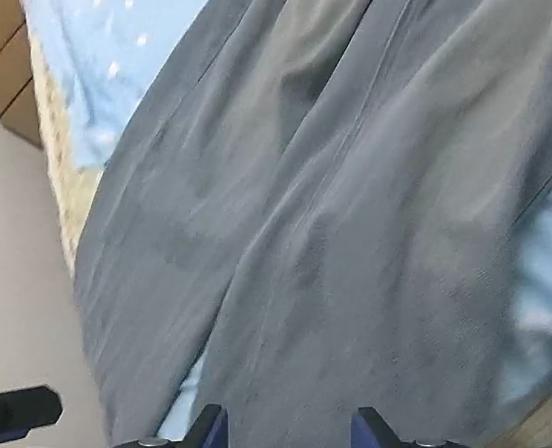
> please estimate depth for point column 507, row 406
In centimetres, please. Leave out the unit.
23.5
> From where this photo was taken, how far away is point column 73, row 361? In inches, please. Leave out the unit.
45.6
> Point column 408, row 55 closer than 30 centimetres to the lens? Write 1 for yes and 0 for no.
0
